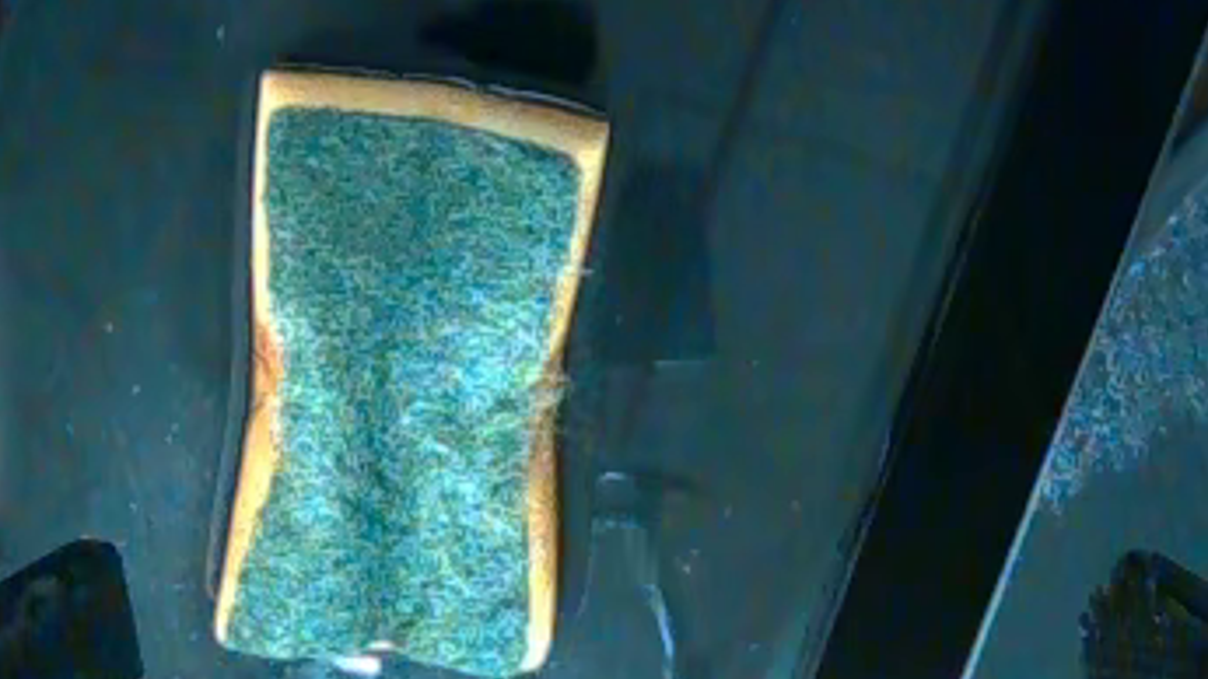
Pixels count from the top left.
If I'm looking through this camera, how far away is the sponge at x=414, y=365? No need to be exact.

17 cm

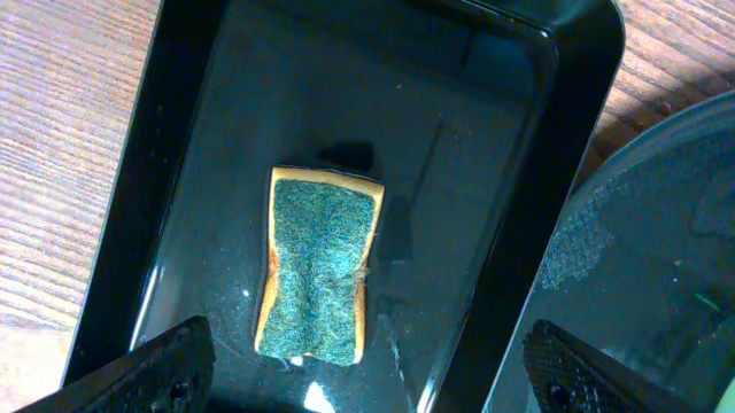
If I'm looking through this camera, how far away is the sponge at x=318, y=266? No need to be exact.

18 cm

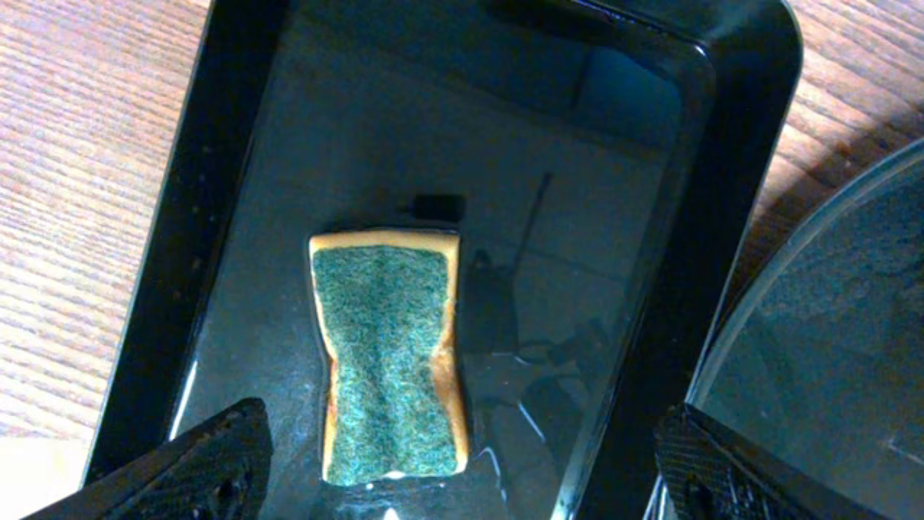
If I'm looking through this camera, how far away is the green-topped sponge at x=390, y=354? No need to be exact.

17 cm

